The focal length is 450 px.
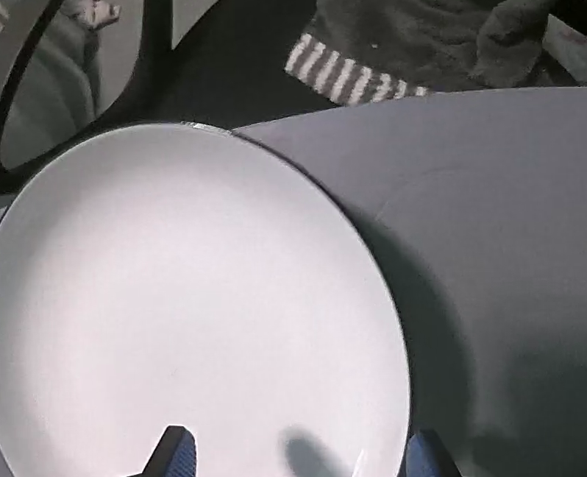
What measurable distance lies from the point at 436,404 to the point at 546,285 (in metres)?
0.060

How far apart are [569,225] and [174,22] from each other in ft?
3.441

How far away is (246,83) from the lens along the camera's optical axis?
410mm

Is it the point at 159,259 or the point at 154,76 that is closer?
the point at 159,259

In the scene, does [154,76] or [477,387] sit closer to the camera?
[477,387]

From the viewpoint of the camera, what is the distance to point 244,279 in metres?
0.152

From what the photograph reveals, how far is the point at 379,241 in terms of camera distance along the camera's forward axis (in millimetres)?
159

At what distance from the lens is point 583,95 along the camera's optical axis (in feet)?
0.468

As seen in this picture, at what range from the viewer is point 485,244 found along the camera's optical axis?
0.150m

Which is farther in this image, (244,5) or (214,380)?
(244,5)

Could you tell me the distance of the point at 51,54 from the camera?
0.875 meters

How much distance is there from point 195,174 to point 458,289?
0.317 feet

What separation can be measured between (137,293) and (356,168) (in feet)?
0.305

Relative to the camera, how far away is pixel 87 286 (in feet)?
0.543

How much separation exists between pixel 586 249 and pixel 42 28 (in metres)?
0.389

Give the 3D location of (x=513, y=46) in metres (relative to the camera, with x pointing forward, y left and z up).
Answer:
(0.316, -0.174, 0.163)

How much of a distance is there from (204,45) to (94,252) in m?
0.331

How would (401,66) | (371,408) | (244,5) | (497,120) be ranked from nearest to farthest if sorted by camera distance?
1. (371,408)
2. (497,120)
3. (401,66)
4. (244,5)

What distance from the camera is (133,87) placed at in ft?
1.457

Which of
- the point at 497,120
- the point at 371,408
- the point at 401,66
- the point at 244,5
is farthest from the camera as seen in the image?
the point at 244,5

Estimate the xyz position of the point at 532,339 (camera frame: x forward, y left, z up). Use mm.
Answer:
(145, -86, -33)

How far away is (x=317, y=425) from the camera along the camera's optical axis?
0.144 m

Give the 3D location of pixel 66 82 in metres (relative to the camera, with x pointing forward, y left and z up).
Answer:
(0.923, 0.516, 0.382)
